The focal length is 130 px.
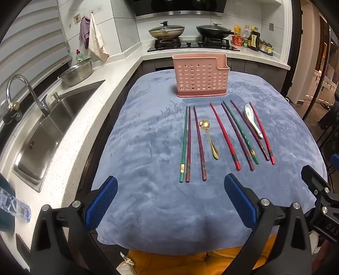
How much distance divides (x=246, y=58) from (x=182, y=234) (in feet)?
3.643

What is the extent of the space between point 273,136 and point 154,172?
0.337m

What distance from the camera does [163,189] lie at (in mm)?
242

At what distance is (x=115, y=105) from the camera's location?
0.477m

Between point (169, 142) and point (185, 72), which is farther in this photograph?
point (185, 72)

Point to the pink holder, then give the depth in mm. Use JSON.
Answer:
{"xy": [199, 77], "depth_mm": 384}

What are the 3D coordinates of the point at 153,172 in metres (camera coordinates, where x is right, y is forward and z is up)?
(-0.036, 0.269, -0.075)

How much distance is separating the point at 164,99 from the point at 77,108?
58.2 cm

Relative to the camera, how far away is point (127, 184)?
25.6 cm

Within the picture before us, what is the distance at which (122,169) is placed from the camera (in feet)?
0.910

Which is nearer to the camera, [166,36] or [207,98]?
[207,98]

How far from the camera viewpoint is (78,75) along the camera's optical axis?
1.979 ft

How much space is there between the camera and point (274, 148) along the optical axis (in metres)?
0.259

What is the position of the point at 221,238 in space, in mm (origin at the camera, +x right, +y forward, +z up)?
(89, 161, -174)

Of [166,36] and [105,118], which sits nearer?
[105,118]

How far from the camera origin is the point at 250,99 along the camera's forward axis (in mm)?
391

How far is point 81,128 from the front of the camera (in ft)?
1.071

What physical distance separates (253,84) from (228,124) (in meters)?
0.321
